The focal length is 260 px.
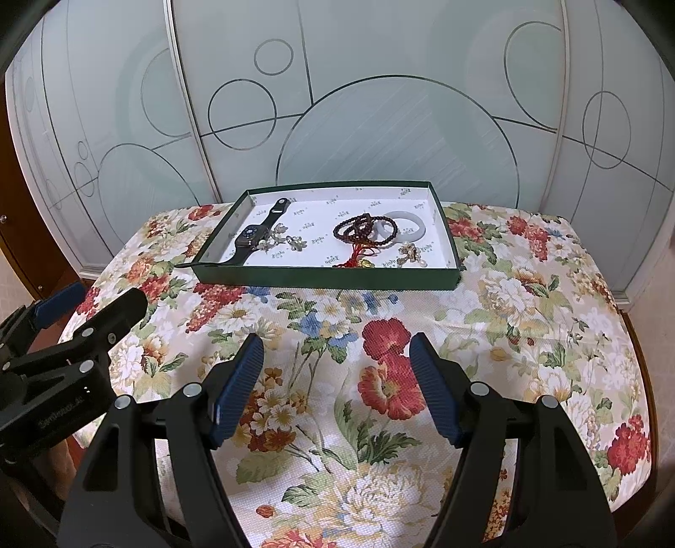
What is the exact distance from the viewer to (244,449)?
0.570ft

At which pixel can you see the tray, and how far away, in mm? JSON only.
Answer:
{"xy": [329, 278], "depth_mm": 284}

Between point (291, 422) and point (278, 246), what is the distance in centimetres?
24.3

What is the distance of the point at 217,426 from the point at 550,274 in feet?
1.301

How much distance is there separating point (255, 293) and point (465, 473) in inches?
11.61

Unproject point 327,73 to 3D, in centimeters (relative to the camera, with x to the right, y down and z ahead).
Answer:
(-1.7, -32.5, 33.2)

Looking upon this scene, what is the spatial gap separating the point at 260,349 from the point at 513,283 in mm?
303

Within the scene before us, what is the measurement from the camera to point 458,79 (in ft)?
0.975

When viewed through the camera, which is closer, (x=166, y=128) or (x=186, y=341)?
(x=186, y=341)

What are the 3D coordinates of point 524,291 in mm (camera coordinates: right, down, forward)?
(232, 24, 261)

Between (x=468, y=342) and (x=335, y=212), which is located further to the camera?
(x=335, y=212)

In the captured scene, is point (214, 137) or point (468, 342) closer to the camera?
point (468, 342)

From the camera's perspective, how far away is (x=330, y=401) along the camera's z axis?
0.670ft

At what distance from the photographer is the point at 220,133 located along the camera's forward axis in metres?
0.430

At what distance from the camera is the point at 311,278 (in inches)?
11.33

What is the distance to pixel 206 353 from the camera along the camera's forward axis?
0.247m

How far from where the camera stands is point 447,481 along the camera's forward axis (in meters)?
0.139

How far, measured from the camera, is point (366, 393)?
206 mm
